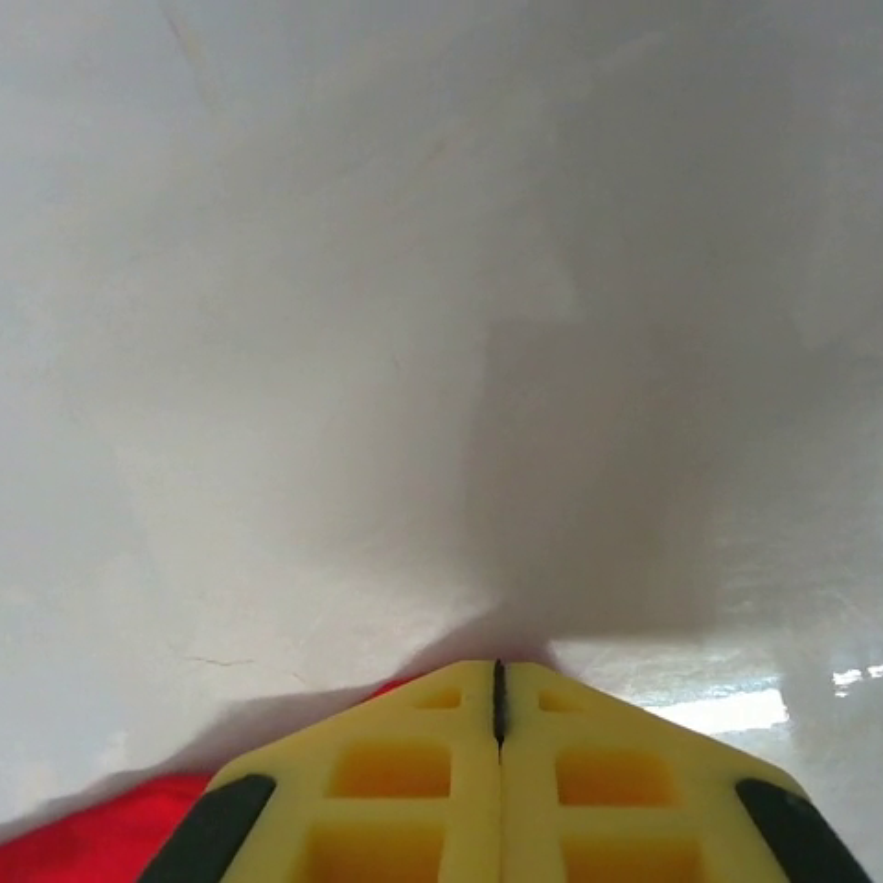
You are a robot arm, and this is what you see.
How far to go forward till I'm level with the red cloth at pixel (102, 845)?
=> Around 1.6 centimeters to go.
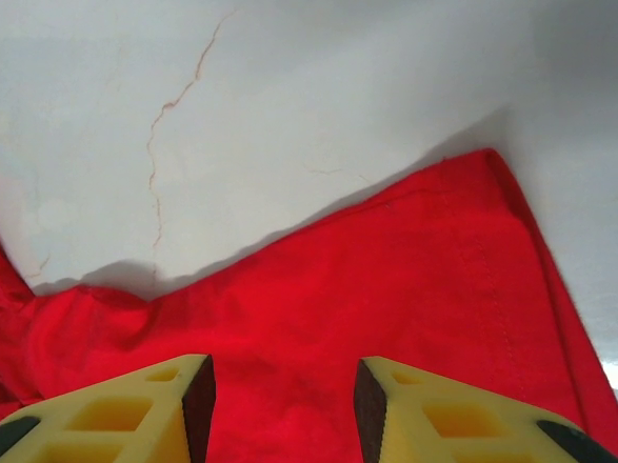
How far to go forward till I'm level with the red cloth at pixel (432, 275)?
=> Around 4.8 centimeters to go.
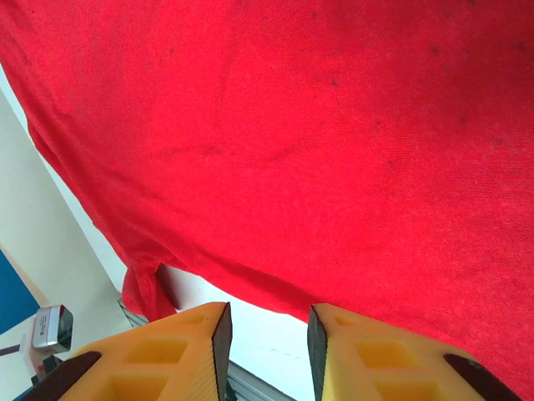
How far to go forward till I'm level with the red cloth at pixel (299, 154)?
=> Around 9.1 centimeters to go.
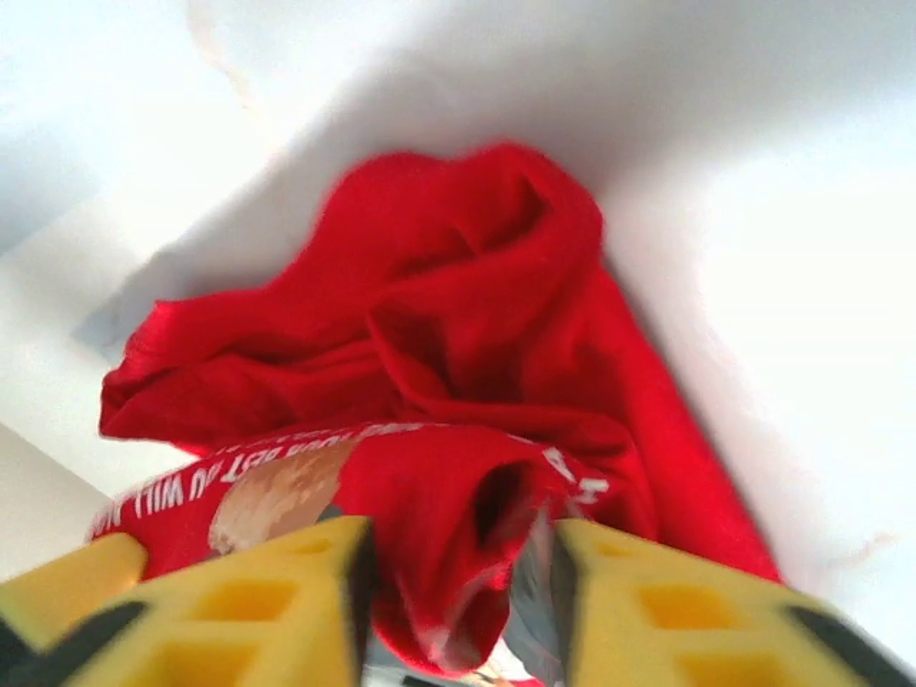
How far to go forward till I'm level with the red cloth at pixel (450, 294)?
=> Around 4.5 centimeters to go.
